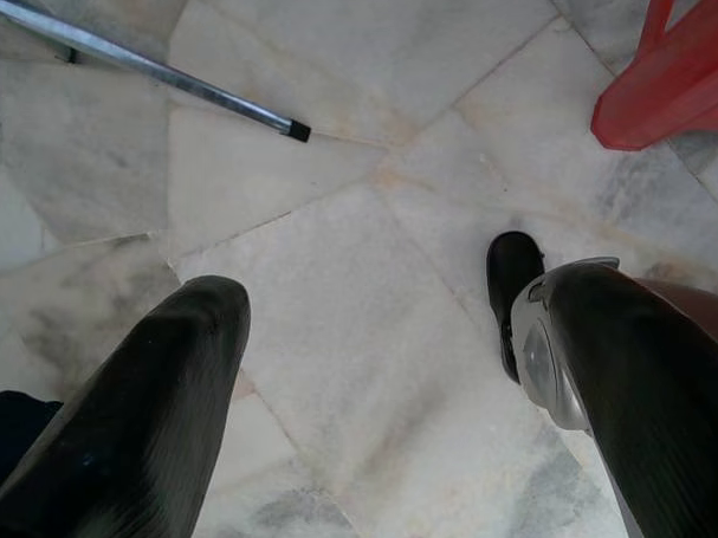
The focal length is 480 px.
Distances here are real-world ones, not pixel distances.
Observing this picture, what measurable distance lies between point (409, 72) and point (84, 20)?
0.48 meters

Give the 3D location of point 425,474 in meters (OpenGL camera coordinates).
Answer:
(0.091, -0.281, -0.656)

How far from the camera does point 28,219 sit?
0.76 m

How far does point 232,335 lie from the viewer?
0.299 feet

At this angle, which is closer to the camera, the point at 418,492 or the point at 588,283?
the point at 588,283

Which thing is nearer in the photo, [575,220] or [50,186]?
[575,220]

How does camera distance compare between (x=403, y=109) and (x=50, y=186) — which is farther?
(x=50, y=186)

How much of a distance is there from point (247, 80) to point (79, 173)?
0.980 feet

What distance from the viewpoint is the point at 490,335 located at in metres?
0.62

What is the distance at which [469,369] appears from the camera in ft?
2.08

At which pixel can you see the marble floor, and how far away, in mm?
(344, 220), 650 mm

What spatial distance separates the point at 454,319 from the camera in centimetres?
63.2

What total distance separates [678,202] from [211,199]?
23.96 inches

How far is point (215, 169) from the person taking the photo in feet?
2.23

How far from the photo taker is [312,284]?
2.187ft

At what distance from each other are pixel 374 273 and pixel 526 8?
38.3cm

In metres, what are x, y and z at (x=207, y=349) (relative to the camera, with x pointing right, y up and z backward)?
(-0.024, -0.013, -0.077)

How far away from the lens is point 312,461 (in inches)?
27.05
